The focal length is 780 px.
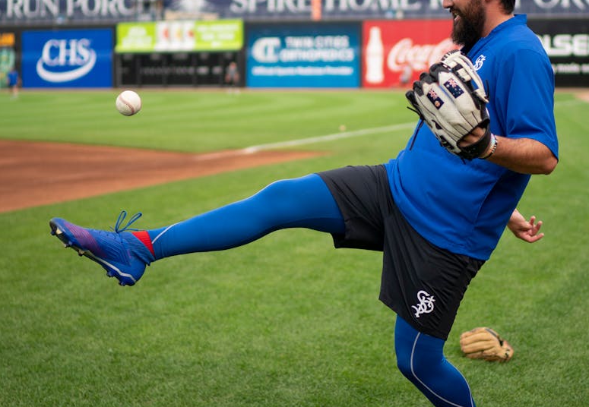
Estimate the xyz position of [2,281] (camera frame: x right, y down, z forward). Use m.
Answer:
(-2.33, 0.62, 6.44)

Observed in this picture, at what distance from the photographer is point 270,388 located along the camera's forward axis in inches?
169

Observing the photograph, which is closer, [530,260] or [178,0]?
[530,260]

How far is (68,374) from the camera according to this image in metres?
4.49

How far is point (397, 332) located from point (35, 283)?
13.2 feet

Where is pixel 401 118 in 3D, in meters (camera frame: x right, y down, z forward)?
(3.25, -2.57, 23.54)

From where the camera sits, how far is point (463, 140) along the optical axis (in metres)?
2.66

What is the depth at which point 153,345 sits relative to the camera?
195 inches

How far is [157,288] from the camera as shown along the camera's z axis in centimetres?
626

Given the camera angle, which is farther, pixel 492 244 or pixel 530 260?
pixel 530 260

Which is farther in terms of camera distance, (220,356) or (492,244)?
(220,356)

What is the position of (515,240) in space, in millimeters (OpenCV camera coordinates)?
(2202, 366, 7724)

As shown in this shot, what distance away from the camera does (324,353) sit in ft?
15.6

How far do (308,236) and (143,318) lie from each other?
9.75 ft

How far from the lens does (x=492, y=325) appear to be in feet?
17.3

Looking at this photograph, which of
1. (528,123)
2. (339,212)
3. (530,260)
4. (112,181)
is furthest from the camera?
(112,181)

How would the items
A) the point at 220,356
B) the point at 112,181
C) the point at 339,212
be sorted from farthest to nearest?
the point at 112,181, the point at 220,356, the point at 339,212

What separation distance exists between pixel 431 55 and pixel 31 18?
86.5 feet

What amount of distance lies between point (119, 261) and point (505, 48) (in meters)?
1.75

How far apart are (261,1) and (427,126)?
4702 cm

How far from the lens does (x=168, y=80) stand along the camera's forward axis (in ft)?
158

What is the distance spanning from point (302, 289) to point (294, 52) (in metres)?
42.1

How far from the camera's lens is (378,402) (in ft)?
13.4
